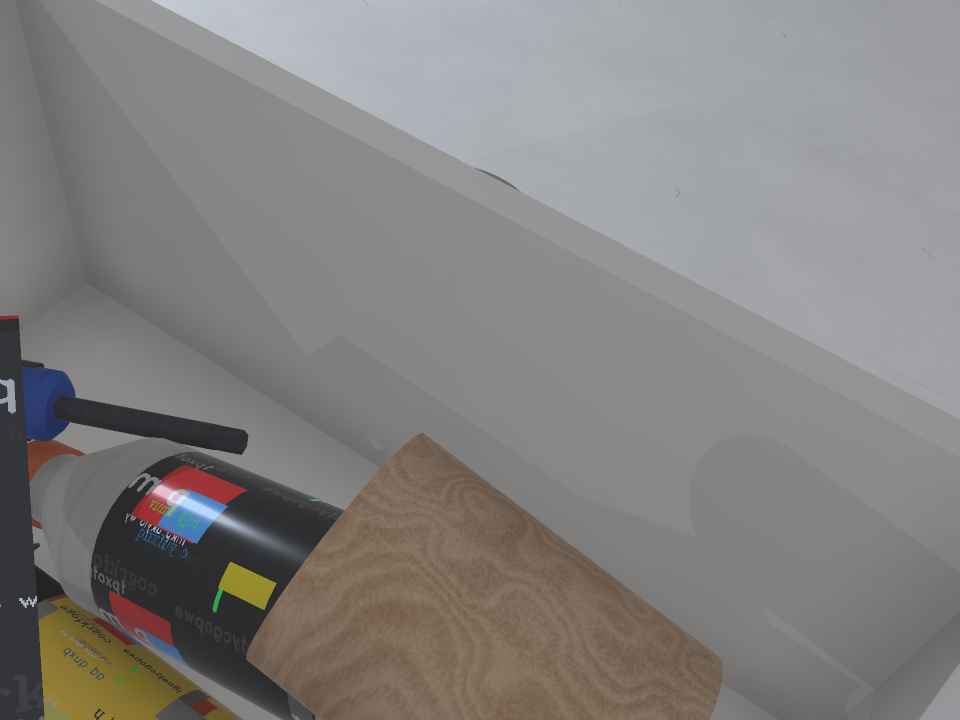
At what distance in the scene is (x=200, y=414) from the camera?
0.442 m

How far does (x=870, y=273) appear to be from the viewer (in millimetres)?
558

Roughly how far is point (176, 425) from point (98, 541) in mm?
50

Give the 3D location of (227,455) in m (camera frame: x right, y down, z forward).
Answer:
(-0.107, 0.040, 0.430)

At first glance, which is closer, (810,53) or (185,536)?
(185,536)

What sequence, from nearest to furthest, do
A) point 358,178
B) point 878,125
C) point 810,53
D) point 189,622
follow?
1. point 189,622
2. point 358,178
3. point 878,125
4. point 810,53

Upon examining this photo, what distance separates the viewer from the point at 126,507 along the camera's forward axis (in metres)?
0.305

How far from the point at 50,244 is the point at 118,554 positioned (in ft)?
0.658

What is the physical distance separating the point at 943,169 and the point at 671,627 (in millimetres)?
509

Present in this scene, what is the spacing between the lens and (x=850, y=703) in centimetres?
35.4

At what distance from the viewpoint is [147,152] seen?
382mm

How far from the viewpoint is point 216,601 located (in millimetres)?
279

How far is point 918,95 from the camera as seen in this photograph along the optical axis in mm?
677

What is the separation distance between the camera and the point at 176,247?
0.414m

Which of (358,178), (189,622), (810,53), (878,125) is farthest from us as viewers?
(810,53)

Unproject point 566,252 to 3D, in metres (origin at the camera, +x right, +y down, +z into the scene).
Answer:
(0.025, -0.031, 0.293)

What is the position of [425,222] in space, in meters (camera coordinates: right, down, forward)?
(-0.017, -0.043, 0.319)

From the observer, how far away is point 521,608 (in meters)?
0.200

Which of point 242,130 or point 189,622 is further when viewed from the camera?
point 242,130

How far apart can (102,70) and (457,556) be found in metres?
0.253

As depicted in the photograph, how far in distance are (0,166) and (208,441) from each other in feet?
0.511

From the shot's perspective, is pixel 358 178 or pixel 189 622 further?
pixel 358 178

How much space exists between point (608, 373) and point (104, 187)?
23.1 cm
